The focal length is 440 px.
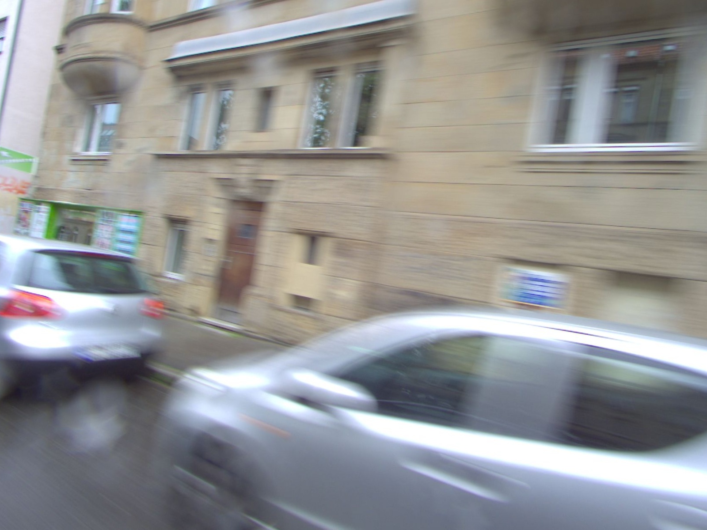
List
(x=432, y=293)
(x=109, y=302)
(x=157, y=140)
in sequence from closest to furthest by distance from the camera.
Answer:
(x=109, y=302), (x=432, y=293), (x=157, y=140)

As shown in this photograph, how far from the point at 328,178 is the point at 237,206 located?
7.95ft

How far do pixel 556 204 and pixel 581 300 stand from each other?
125cm

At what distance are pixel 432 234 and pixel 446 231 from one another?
0.21 meters

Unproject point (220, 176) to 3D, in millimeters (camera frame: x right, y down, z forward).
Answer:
(-2688, -1707, 8851)

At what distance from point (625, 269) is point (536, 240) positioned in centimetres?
107

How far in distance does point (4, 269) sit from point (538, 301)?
5.88m

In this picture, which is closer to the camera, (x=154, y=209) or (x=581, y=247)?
(x=581, y=247)

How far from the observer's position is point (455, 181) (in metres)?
6.54

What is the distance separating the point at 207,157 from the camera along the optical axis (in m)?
9.13

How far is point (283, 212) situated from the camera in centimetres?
789

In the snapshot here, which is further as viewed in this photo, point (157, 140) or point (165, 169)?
point (157, 140)

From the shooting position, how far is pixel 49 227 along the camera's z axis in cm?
1223

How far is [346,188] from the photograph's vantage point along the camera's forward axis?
7.29 meters

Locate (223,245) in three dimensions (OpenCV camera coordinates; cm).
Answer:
(-265, -38, 894)

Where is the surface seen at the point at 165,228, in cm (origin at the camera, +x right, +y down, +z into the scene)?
(-417, -78, 969)

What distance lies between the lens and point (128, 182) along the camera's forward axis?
10.7 m

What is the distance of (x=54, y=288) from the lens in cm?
382

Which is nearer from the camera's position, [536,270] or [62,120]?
[536,270]

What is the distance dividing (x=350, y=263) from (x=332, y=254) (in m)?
0.38

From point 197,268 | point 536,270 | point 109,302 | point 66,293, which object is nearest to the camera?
point 66,293

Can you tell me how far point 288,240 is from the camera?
779 centimetres

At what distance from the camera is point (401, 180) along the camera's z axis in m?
6.99
